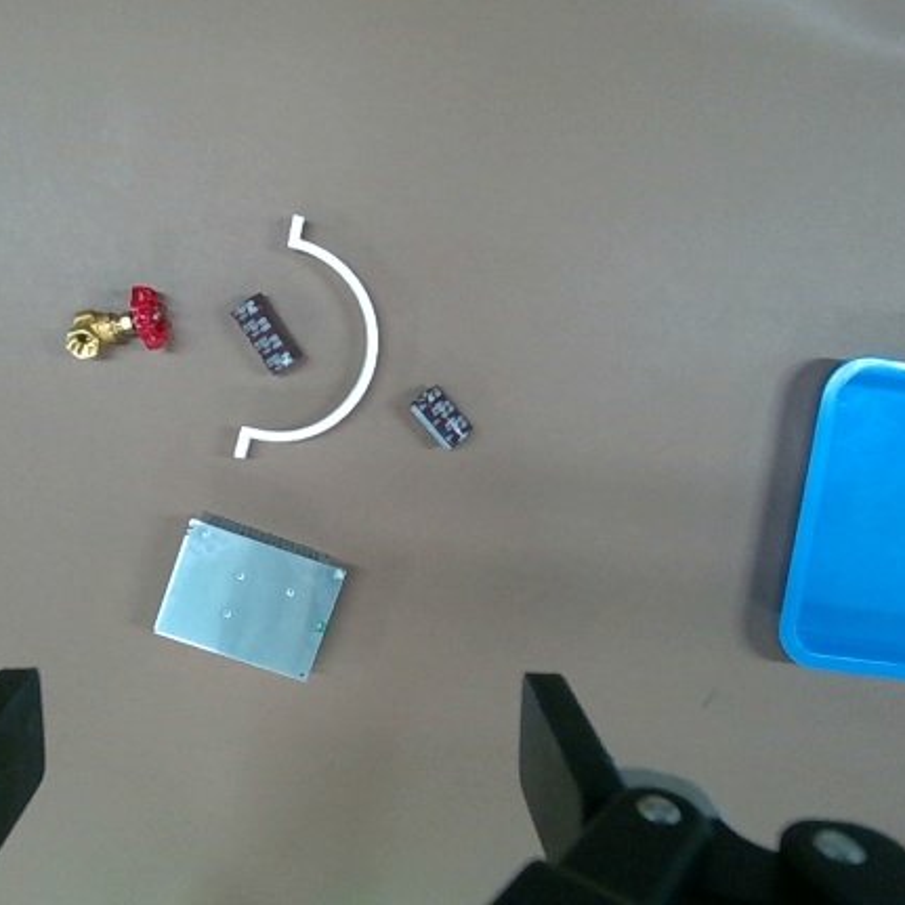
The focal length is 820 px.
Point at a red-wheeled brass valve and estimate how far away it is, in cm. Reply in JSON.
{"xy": [99, 328], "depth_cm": 63.5}
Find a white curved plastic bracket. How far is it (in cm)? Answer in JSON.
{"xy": [299, 242], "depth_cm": 64.7}
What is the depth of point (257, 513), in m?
0.68
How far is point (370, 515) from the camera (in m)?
0.68
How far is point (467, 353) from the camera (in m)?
0.68
